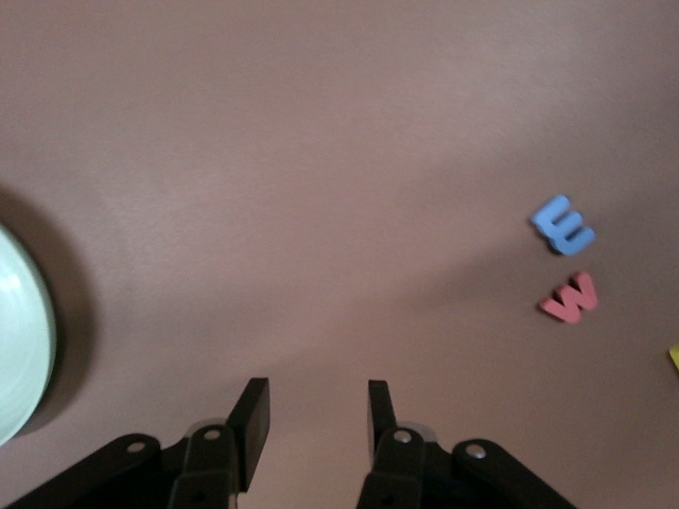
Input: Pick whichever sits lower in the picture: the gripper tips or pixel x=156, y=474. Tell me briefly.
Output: Pixel x=156, y=474 is lower in the picture.
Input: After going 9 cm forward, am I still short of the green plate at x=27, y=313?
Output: yes
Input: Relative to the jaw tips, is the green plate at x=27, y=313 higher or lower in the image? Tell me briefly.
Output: In the image, the green plate at x=27, y=313 appears higher than the jaw tips.
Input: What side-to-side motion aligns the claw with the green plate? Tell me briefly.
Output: Looks like 20.7 cm to the left.
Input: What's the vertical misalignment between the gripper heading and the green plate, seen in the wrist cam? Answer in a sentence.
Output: Go 1.5 cm up.
